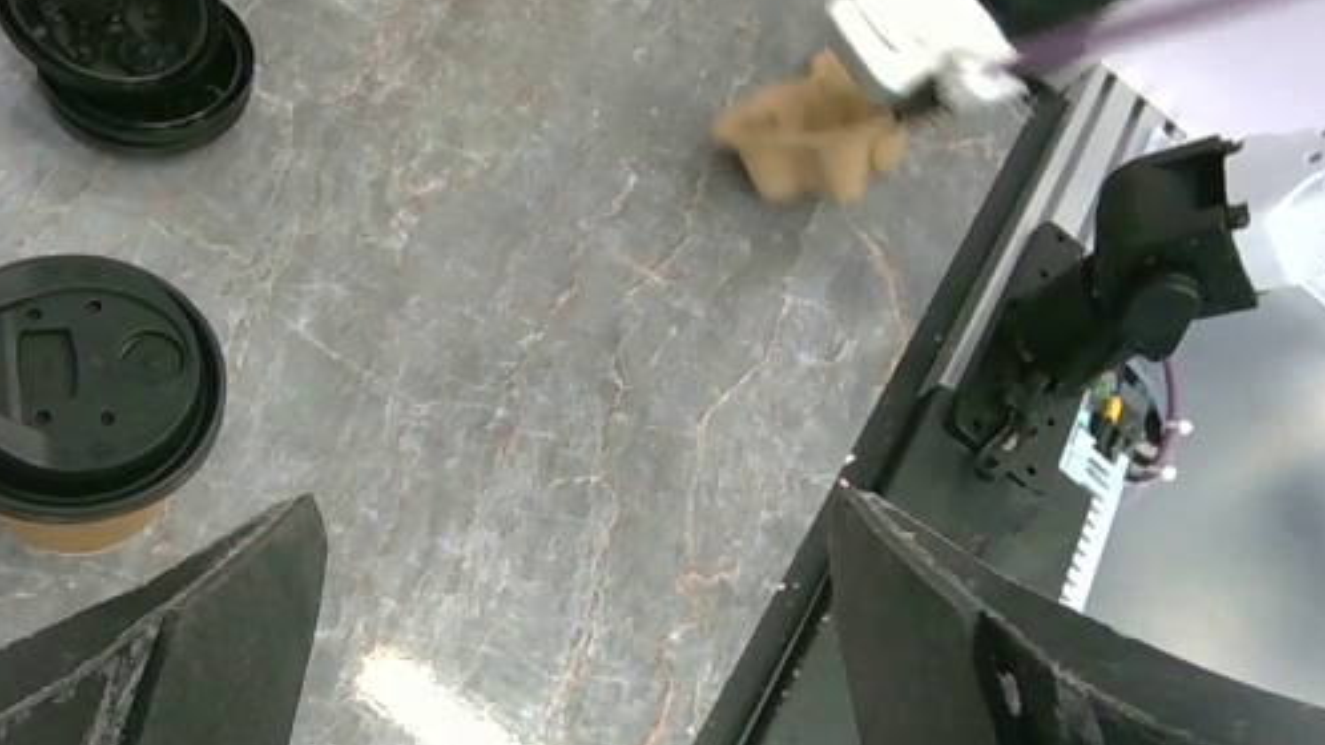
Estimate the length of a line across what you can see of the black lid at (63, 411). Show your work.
Physical size ≈ 8.2 cm
Opposite edges: (63, 256), (63, 520)
Size in the image = 520 - 256 = 264 px
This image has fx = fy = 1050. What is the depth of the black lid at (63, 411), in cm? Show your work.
Distance = focal length · physical size / size in the image = 1050 · 8.2 / 264 = 32.6 cm
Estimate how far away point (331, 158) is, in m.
0.499
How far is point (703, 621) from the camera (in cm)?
47.2
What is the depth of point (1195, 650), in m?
0.581
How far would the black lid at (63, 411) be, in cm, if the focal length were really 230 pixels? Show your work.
Distance = focal length · physical size / size in the image = 230 · 8.2 / 264 = 7.1 cm
